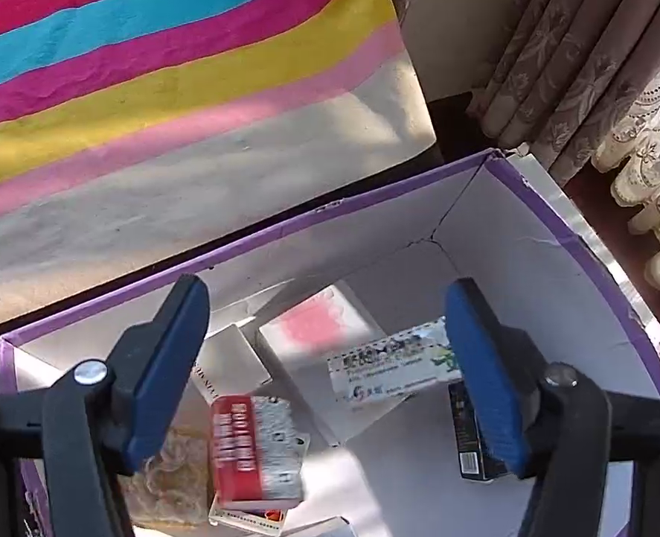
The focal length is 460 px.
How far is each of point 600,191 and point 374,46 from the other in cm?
95.7

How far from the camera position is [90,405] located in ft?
0.239

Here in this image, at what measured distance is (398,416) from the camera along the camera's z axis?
303 millimetres

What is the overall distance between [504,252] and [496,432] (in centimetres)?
23.6

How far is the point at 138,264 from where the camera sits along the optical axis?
0.680ft

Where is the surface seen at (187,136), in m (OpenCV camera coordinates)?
(-0.081, -0.072, 0.241)

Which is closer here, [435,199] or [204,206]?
[204,206]

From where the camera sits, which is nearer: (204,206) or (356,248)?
(204,206)

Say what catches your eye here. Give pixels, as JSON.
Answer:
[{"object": "red QR-code pack", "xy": [254, 444]}, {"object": "blue-and-white carton", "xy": [388, 358]}, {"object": "purple-edged white box", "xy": [582, 220]}]

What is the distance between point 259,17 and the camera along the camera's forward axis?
11.30 inches

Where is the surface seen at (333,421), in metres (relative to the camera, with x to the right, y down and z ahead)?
(0.002, 0.091, 0.262)

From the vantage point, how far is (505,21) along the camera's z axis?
828 millimetres

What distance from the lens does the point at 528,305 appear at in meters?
0.299

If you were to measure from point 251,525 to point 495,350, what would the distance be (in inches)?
7.99

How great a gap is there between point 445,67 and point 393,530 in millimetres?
895

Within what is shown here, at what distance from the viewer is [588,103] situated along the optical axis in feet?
2.436

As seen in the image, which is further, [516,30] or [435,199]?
[516,30]

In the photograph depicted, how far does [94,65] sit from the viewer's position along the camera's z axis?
25.2 cm
